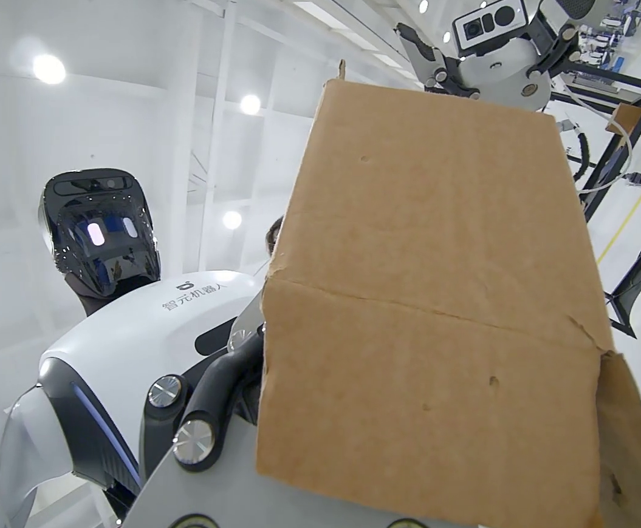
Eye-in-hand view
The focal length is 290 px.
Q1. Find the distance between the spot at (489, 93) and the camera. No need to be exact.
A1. 23 cm

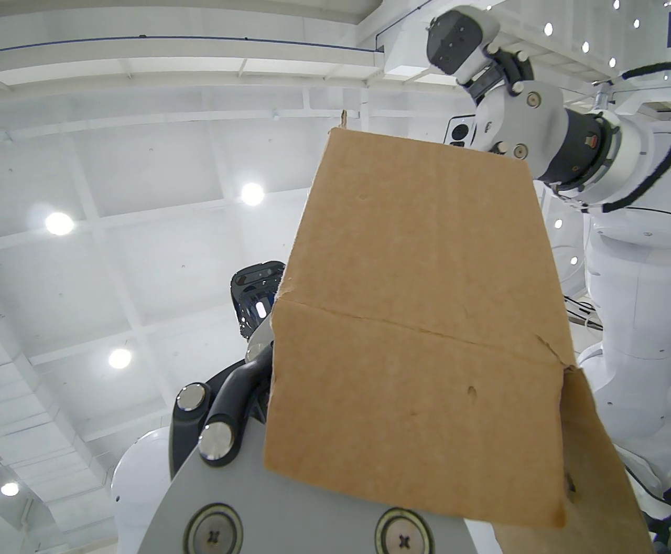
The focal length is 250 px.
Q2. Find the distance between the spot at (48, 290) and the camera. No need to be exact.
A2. 324 cm

